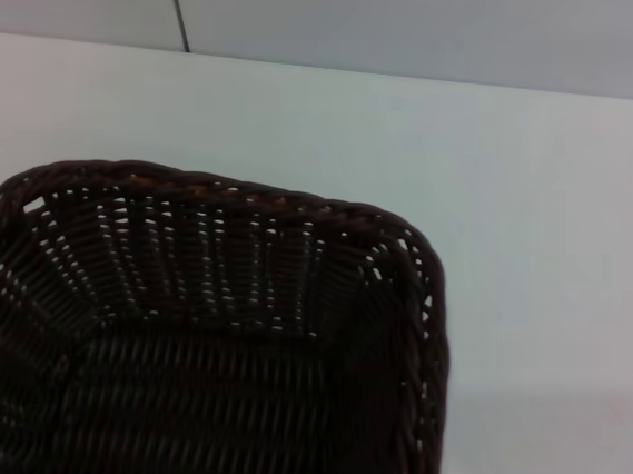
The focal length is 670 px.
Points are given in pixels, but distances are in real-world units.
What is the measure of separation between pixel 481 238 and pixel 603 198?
0.301 ft

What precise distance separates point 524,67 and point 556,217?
0.389 feet

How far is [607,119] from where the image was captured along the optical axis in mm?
491

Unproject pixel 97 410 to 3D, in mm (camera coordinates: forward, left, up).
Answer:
(357, 115, -91)

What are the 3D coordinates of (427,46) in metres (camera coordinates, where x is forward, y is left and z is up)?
(0.479, -0.079, 0.135)

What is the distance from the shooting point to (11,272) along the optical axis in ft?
1.048

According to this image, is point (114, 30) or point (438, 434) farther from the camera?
point (114, 30)

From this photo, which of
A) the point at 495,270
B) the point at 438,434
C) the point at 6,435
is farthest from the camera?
the point at 495,270

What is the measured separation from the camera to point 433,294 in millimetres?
288

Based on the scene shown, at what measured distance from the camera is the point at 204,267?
0.348 m

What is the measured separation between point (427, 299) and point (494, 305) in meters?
0.128

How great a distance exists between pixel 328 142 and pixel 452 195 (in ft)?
0.306

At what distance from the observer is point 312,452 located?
1.138 ft

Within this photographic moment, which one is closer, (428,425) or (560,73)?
(428,425)

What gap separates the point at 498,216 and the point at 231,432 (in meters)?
0.218

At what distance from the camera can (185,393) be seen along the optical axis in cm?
36.3

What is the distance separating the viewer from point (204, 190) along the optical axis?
310 millimetres

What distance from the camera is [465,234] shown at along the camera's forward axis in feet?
1.415

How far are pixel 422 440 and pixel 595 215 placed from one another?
10.08 inches

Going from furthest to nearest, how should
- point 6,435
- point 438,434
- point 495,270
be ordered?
point 495,270 > point 6,435 > point 438,434

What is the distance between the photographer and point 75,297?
1.186 ft

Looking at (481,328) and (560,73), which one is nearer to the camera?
(481,328)

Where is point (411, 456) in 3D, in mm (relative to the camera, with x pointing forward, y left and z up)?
(245, -34, -80)
